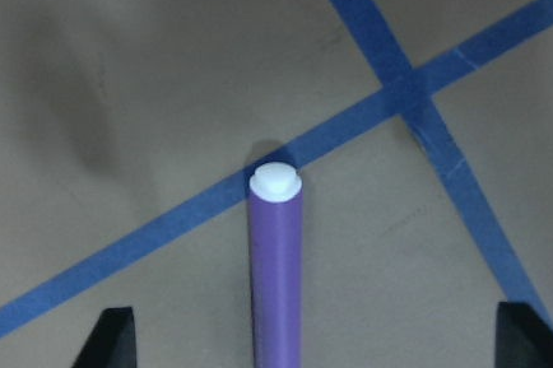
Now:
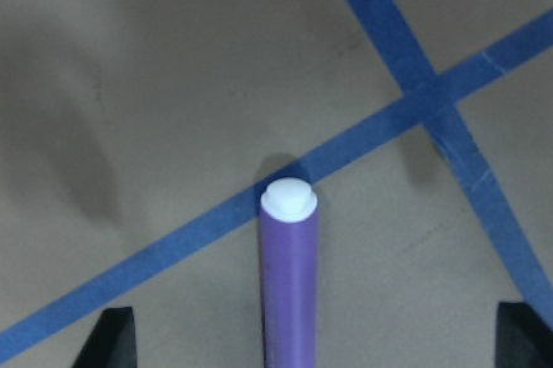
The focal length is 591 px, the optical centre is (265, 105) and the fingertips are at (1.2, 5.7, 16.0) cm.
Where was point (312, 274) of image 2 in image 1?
[296, 252]
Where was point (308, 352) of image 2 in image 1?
[293, 329]
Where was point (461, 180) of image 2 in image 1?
[437, 167]
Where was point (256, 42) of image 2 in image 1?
[247, 36]
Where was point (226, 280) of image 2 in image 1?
[217, 258]
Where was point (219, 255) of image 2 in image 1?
[212, 233]
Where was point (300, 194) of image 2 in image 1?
[286, 177]
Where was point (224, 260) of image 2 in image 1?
[216, 238]
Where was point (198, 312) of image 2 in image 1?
[191, 288]
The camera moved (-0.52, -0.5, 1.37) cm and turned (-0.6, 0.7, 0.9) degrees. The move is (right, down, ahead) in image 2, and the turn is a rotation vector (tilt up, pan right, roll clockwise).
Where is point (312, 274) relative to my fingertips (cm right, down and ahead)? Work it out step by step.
Same point in image 1: (296, 252)
Lens distortion: small
Without the rotation = (296, 252) rotated by (0.6, -0.7, -0.9) degrees = (291, 245)
Shift in y = 245 - 274 = -29 px
Pixels from centre = 245 - 105 = 140 px
Depth = (focal length × move down - pixels from centre × move ahead) / shift = (591 × (-0.5) - 140 × 1.37) / (-29) = (-295.5 - 191.8) / (-29) = -487.3 / (-29) = 16.8 cm
Right of the camera = (x - centre x) × depth / focal length = (312 - 265) × 16.8 / 591 = 1.3 cm
Down from the camera = (y - centre y) × depth / focal length = (274 - 105) × 16.8 / 591 = 4.8 cm
From the fingertips = (right, down, depth) - fingertips = (1.3, 4.8, 16.8) - (1.2, 5.7, 16.0) = (0.1, -0.9, 0.8) cm
Between the fingers? maybe
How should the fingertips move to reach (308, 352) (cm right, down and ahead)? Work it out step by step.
Same point in image 1: (293, 329)
Lens distortion: small
Without the rotation = (293, 329) rotated by (0.6, -0.7, -0.9) degrees = (289, 321)
Shift in y = 321 - 352 = -31 px
Pixels from centre = 321 - 105 = 216 px
Depth = (focal length × move down - pixels from centre × move ahead) / shift = (591 × (-0.5) - 216 × 1.37) / (-31) = (-295.5 - 295.92) / (-31) = -591.42 / (-31) = 19.1 cm
Right of the camera = (x - centre x) × depth / focal length = (308 - 265) × 19.1 / 591 = 1.4 cm
Down from the camera = (y - centre y) × depth / focal length = (352 - 105) × 19.1 / 591 = 8.0 cm
From the fingertips = (right, down, depth) - fingertips = (1.4, 8.0, 19.1) - (1.2, 5.7, 16.0) = (0.2, 2.3, 3.1) cm
Between the fingers? no
